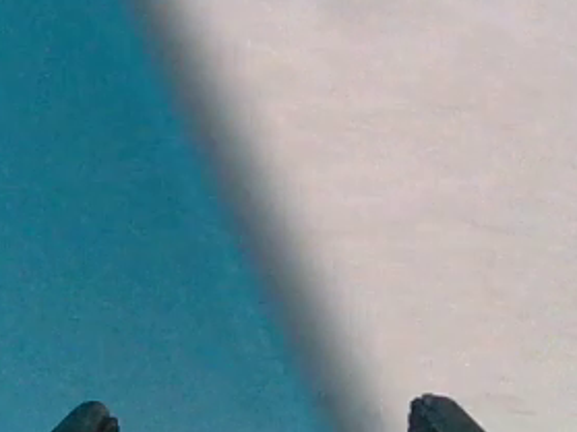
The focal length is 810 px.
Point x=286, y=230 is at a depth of 8 inches.
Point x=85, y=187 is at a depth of 8 inches.
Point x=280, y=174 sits 8 inches from the camera.
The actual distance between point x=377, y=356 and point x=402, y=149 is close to 2 inches.
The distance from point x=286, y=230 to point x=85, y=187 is 2 inches.
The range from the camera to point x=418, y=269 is 8 inches.
